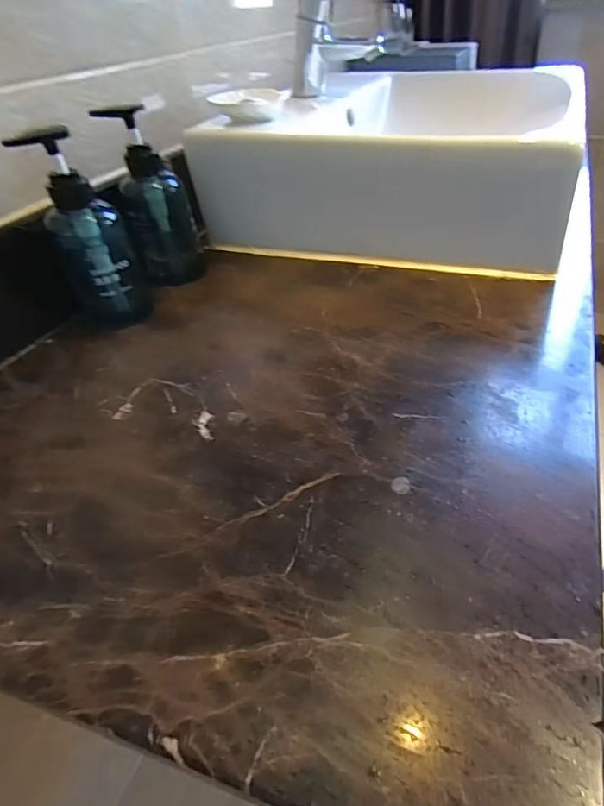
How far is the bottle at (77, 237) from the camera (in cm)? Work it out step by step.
Edges: (36, 129), (129, 325)
Physical size: about 19.9 cm
Apparent size = sqrt((129 - 36)^2 + (325 - 129)^2) = 217 px
Focal length: about 490 px
Distance from the camera = focal length * physical size / apparent size = 490 * 19.9 / 217 = 44.9 cm
